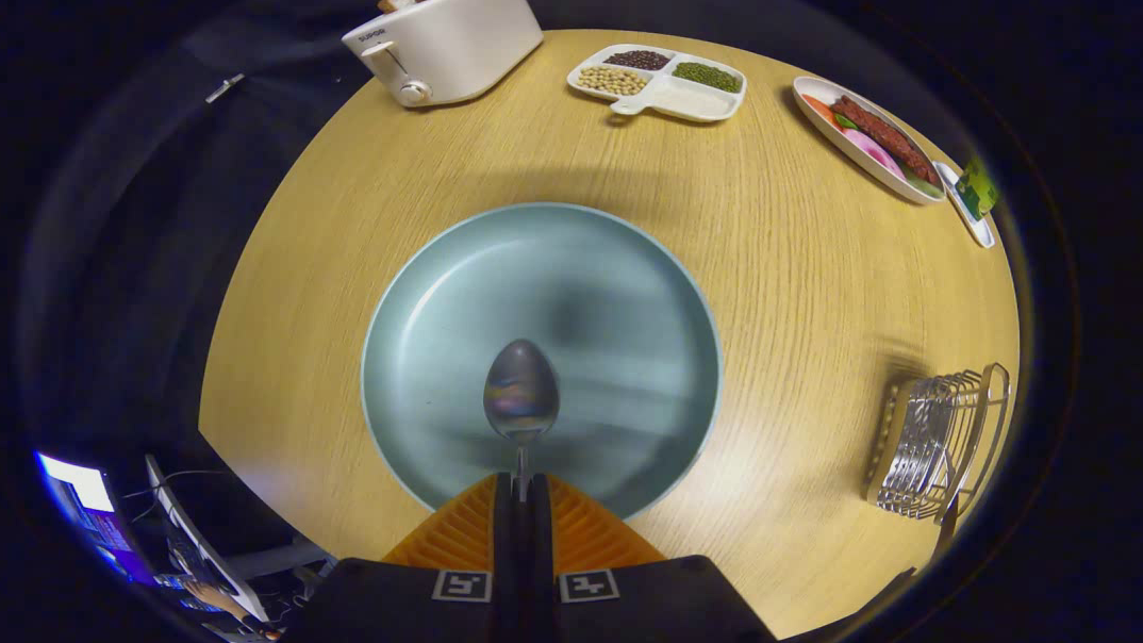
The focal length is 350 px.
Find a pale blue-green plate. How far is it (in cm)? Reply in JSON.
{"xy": [433, 298], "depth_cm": 21.5}
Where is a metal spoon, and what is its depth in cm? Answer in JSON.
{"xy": [522, 392], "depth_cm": 14.7}
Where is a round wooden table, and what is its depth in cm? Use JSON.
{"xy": [794, 287], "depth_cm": 16.8}
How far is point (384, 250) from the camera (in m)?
0.26
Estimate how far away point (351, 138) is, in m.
0.33
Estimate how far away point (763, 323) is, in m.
0.17
